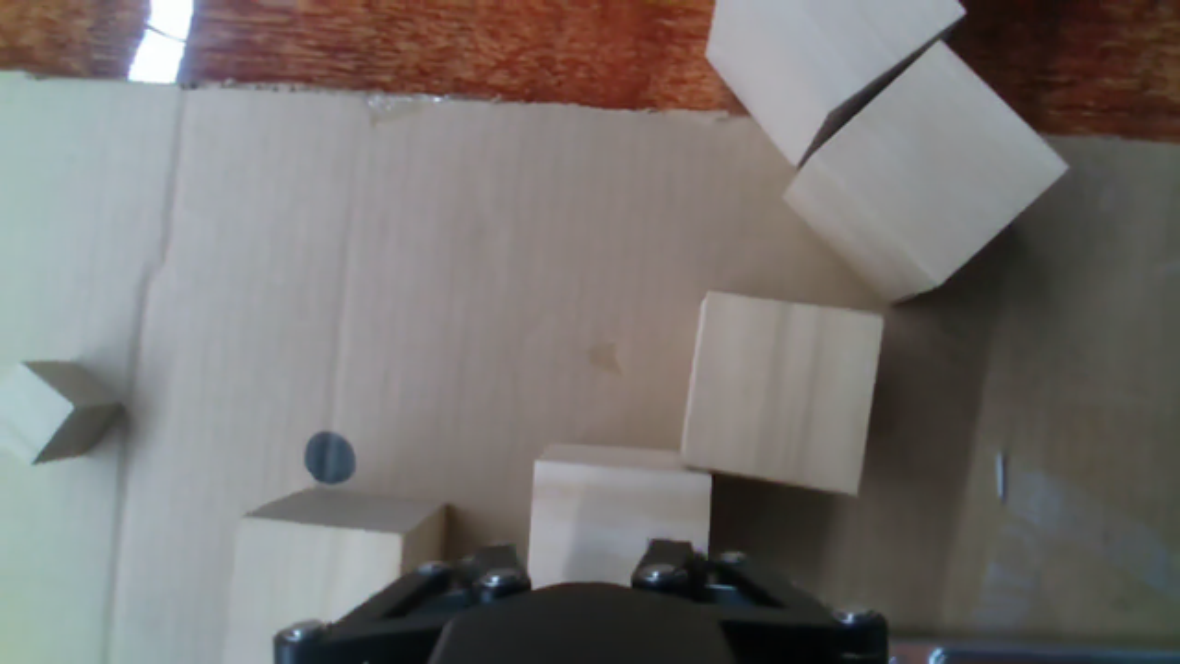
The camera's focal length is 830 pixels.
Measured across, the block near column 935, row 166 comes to 7.4 centimetres.
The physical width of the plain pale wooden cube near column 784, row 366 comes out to 5.9 centimetres.
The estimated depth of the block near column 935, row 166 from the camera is 27.9 centimetres.
